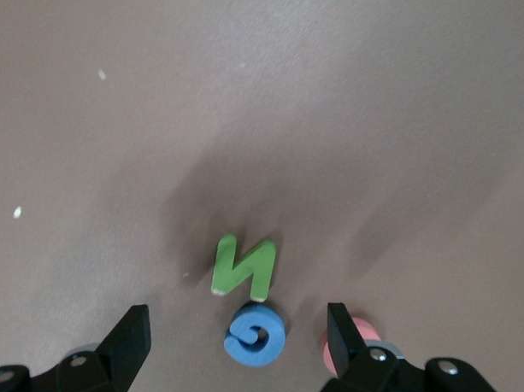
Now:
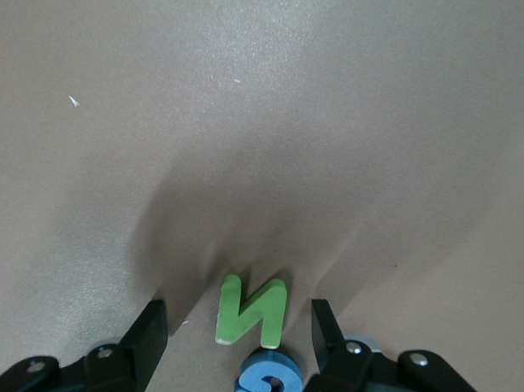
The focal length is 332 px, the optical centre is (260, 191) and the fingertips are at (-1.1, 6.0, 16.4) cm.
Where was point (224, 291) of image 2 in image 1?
[220, 247]
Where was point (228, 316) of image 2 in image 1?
[223, 269]
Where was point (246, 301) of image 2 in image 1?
[240, 257]
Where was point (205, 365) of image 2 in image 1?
[201, 313]
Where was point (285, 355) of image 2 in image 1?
[272, 309]
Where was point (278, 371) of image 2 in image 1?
[264, 322]
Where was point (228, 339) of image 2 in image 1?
[222, 290]
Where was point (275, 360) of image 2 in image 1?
[263, 312]
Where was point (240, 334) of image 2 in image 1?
[233, 286]
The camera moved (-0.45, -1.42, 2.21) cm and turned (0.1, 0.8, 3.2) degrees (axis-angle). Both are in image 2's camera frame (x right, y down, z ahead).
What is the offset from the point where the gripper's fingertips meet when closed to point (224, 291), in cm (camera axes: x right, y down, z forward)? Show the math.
Match in image 1: (220, 247)
Lens distortion: small
Without the rotation = (220, 247) rotated by (-0.1, -0.8, -3.2) degrees = (218, 250)
Shift in y = 250 - 291 = -41 px
Pixels from centre = 250 - 191 = 59 px
Depth = (focal length * move down - pixels from centre * move ahead) / shift = (332 * (-1.42) - 59 * 2.21) / (-41) = (-471.44 - 130.39) / (-41) = -601.83 / (-41) = 14.7 cm
Right of the camera = (x - centre x) * depth / focal length = (224 - 260) * 14.7 / 332 = -1.6 cm
Down from the camera = (y - centre y) * depth / focal length = (291 - 191) * 14.7 / 332 = 4.4 cm
Offset = (right, down, depth) - fingertips = (-1.6, 4.4, 14.7) - (-1.1, 6.0, 16.4) = (-0.5, -1.6, -1.7) cm
If I closed now, would that point be between the fingertips? maybe
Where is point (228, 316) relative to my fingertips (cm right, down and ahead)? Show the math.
Match in image 1: (223, 269)
Lens distortion: small
Without the rotation = (223, 269) rotated by (-0.1, -0.8, -3.2) degrees = (223, 272)
Shift in y = 272 - 316 = -44 px
Pixels from centre = 272 - 191 = 81 px
Depth = (focal length * move down - pixels from centre * move ahead) / shift = (332 * (-1.42) - 81 * 2.21) / (-44) = (-471.44 - 179.01) / (-44) = -650.45 / (-44) = 14.8 cm
Right of the camera = (x - centre x) * depth / focal length = (228 - 260) * 14.8 / 332 = -1.4 cm
Down from the camera = (y - centre y) * depth / focal length = (316 - 191) * 14.8 / 332 = 5.6 cm
Offset = (right, down, depth) - fingertips = (-1.4, 5.6, 14.8) - (-1.1, 6.0, 16.4) = (-0.3, -0.4, -1.6) cm
If I closed now, would that point be between the fingertips? yes
